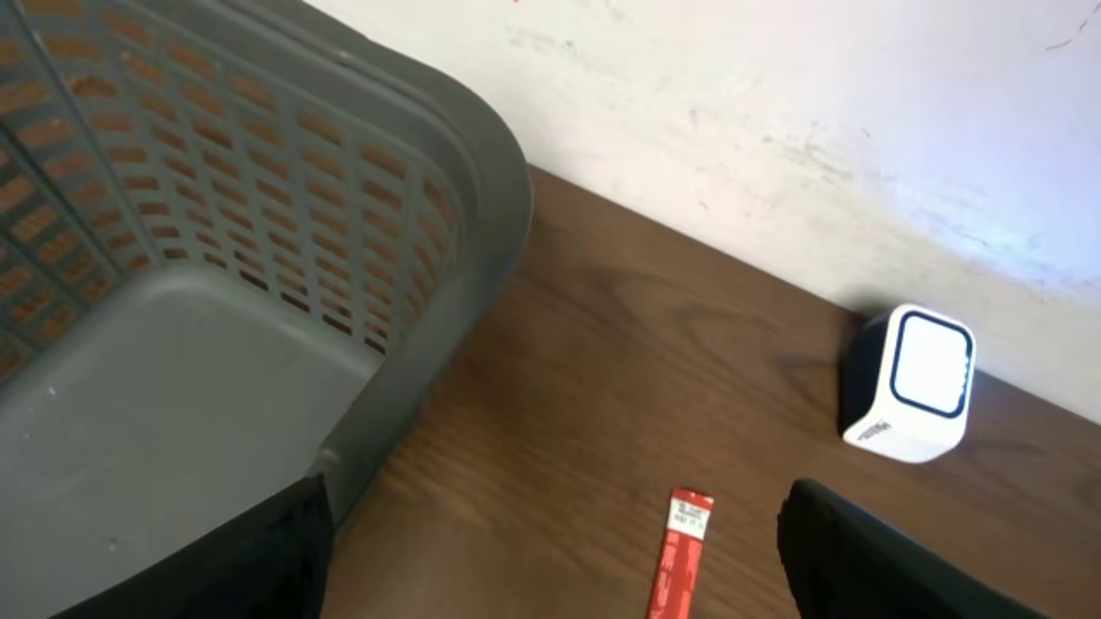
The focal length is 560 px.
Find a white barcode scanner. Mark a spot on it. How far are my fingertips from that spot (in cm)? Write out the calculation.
Where the fingertips would meet: at (550, 507), depth: about 9.5 cm
White barcode scanner: at (907, 368), depth: about 48.6 cm
Forward = object depth - fingertip depth = 48.6 - 9.5 = 39.1 cm
Right of the fingertips: about 30.9 cm
Down from the fingertips: about 1.8 cm
Distance = sqrt(forward^2 + right^2 + down^2) = sqrt(39.1^2 + 30.9^2 + 1.8^2) = 49.9 cm
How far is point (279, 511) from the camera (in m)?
0.078
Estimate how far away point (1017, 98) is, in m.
0.390
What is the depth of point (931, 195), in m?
0.469
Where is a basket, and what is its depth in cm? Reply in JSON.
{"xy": [265, 189], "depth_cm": 32.4}
